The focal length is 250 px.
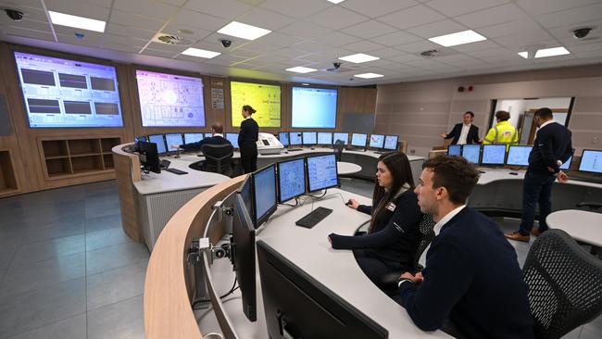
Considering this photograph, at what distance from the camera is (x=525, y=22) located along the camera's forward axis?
281 cm

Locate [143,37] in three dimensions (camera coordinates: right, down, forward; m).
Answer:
(-2.34, -1.96, 3.64)

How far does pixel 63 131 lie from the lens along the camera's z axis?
4.81m

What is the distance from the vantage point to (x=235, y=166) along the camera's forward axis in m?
5.17

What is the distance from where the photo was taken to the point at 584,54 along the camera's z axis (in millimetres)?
3945

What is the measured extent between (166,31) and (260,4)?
67.0 inches

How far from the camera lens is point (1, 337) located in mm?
1614

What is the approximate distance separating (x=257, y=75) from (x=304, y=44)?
302cm

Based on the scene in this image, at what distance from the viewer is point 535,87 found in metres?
5.30

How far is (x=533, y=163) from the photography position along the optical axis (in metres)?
2.90

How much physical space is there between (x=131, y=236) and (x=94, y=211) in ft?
4.41

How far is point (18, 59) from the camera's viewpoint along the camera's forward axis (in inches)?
167

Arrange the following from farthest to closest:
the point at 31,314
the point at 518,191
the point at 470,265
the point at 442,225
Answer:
the point at 518,191 → the point at 31,314 → the point at 442,225 → the point at 470,265

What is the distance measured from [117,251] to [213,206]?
1950 millimetres

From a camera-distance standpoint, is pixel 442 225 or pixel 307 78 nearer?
pixel 442 225

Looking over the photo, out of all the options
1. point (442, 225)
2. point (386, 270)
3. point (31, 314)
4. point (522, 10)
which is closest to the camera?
point (442, 225)

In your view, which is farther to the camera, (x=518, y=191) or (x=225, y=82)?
(x=225, y=82)

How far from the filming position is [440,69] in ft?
18.0

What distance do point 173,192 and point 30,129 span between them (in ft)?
14.0

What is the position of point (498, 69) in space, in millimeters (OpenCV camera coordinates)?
(4248, -2159, 5281)

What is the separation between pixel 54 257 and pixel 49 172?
12.1 feet

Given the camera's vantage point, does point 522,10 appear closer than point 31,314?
No

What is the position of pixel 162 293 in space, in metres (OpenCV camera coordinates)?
(-0.40, 0.36, 0.72)
